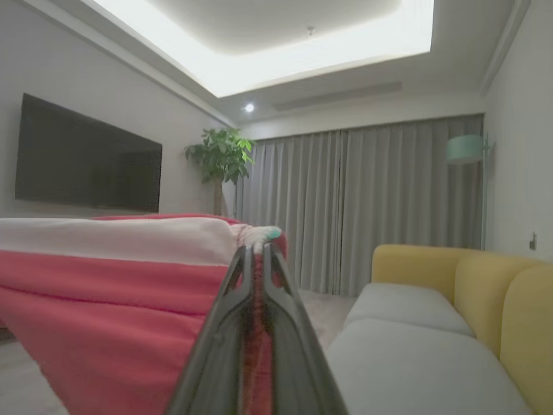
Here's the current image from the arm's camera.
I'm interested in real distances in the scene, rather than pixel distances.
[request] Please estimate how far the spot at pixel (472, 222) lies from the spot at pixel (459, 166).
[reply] 2.0 ft
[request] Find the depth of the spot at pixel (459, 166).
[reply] 10.4 ft
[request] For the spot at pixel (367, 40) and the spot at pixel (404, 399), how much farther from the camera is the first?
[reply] 6.5 ft
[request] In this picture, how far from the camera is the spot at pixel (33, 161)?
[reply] 6.0 ft
